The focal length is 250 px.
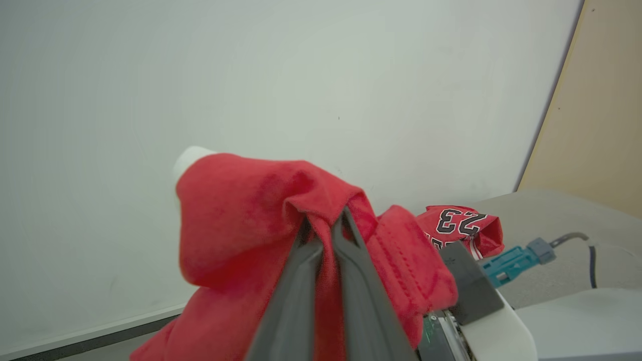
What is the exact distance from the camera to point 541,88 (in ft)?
4.143

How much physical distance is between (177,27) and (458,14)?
0.864 metres

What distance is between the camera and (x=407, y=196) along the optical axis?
101.6 centimetres

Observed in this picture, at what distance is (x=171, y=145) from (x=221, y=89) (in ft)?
0.554

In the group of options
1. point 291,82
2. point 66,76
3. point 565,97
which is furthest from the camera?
point 565,97

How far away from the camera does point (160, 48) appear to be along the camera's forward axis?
0.465m

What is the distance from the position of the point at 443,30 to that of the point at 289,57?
56.5cm

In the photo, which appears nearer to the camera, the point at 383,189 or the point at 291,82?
the point at 291,82

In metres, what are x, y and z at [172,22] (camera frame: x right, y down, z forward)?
(-0.292, -0.331, 0.459)

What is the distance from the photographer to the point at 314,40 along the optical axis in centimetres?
60.6

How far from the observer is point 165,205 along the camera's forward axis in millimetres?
571

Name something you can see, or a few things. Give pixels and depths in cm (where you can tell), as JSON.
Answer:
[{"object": "grey seat", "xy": [552, 210], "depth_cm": 74.2}, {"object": "red cloth", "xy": [241, 210]}]

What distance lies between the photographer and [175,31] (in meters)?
0.467

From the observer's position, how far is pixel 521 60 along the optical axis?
1.081 meters

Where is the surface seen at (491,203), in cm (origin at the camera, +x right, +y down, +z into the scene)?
(55.4, 4.1, 78.3)

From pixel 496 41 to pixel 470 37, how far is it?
7.19 inches

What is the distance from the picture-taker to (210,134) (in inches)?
22.32

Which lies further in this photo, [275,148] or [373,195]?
[373,195]
